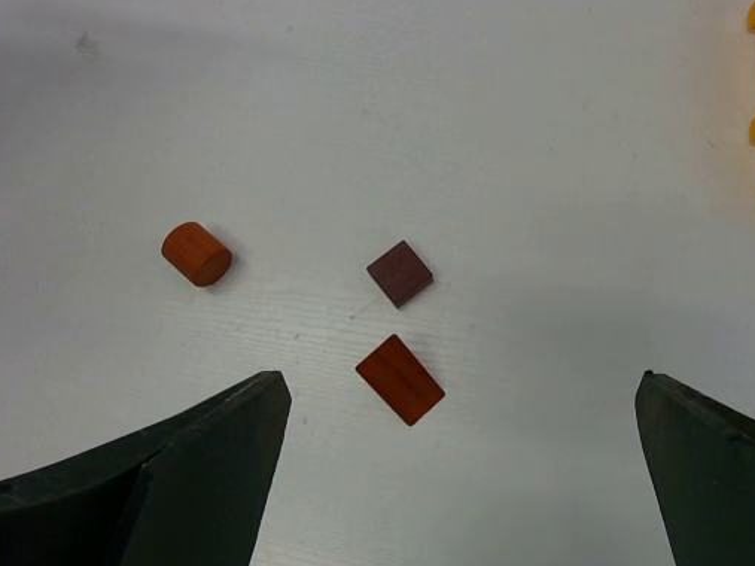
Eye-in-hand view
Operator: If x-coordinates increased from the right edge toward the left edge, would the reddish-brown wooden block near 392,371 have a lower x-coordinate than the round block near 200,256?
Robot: yes
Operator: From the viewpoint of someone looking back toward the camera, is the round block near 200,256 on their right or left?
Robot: right
